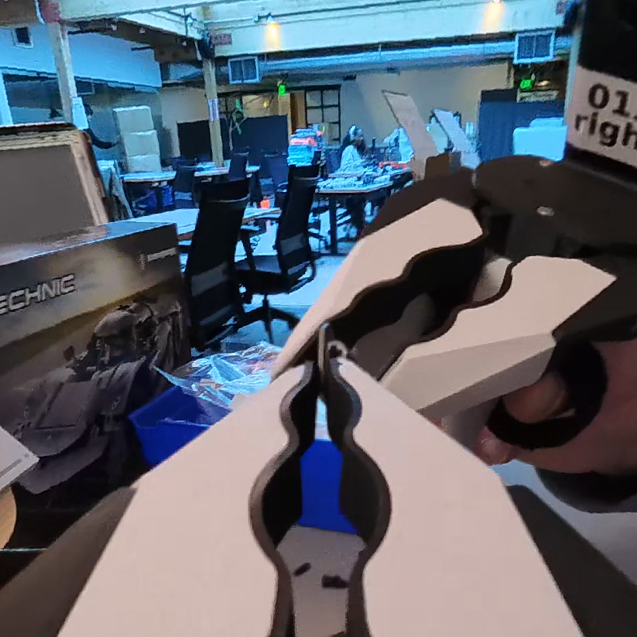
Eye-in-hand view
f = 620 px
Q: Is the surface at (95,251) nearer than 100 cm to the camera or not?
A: Yep.
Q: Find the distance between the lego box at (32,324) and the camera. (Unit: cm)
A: The lego box at (32,324) sits about 52.1 cm away.
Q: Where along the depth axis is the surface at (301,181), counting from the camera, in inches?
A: 137.5 in or so.
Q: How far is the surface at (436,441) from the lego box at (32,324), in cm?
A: Around 48.9 cm, point to point.
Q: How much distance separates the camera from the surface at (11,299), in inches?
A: The surface at (11,299) sits about 19.7 in away.
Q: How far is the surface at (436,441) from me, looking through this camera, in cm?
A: Around 10.3 cm.
